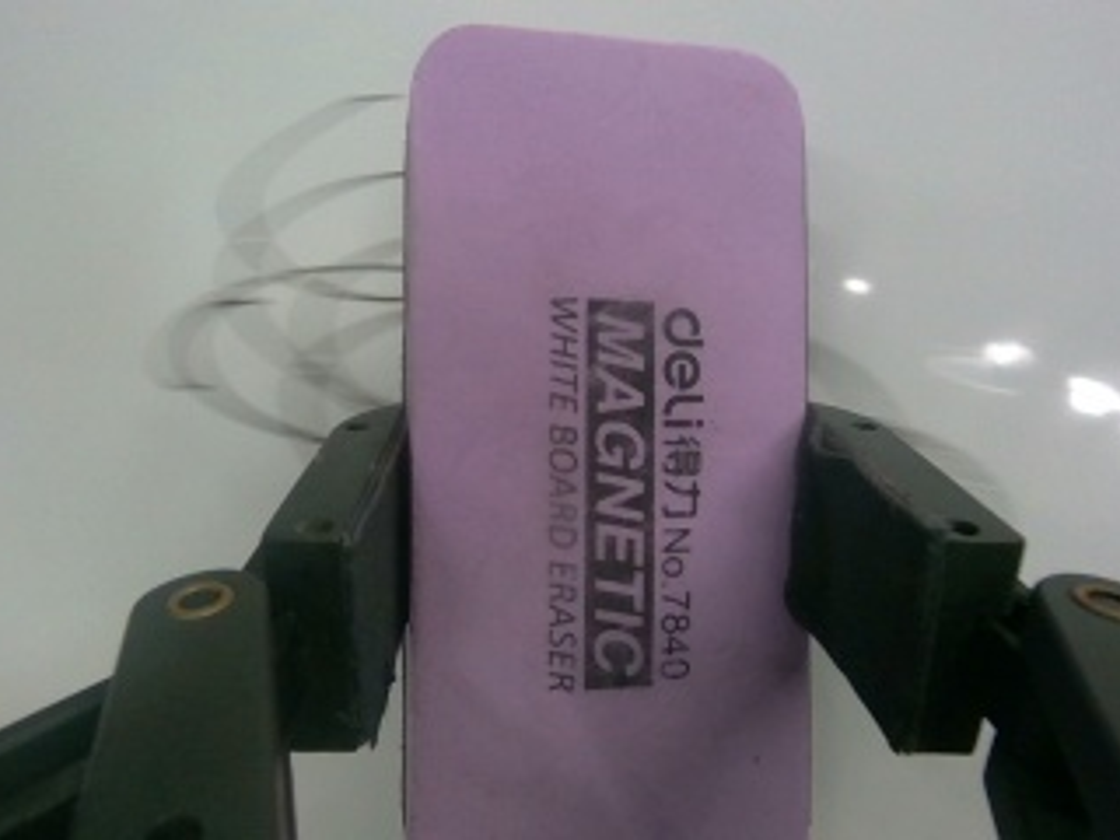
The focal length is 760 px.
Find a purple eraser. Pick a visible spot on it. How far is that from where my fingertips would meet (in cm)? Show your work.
Where the fingertips would meet: pixel (594, 463), depth ~ 11.2 cm
Purple eraser: pixel (610, 313), depth ~ 8.9 cm
Forward = object depth - fingertip depth = 8.9 - 11.2 = -2.3 cm
Right of the fingertips ~ 0.0 cm
Down from the fingertips ~ -1.9 cm
Total distance = sqrt(forward**2 + right**2 + down**2) = sqrt((-2.3)**2 + 0.0**2 + (-1.9)**2) = 3.0 cm
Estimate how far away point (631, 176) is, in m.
0.090
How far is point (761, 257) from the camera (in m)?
0.092
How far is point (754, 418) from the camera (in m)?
0.092
